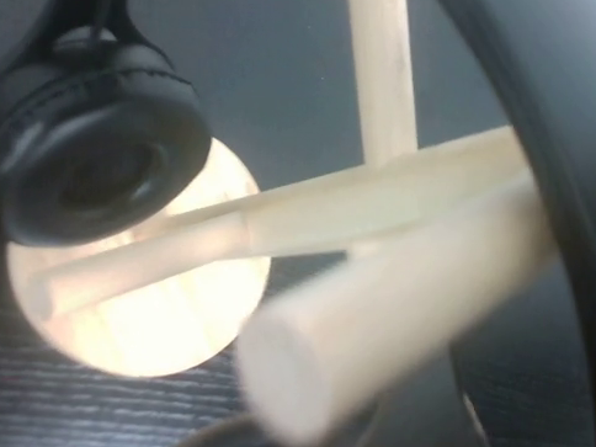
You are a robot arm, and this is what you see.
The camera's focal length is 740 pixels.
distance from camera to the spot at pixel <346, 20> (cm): 44.8
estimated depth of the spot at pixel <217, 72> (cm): 39.6
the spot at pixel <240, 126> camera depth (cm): 39.9
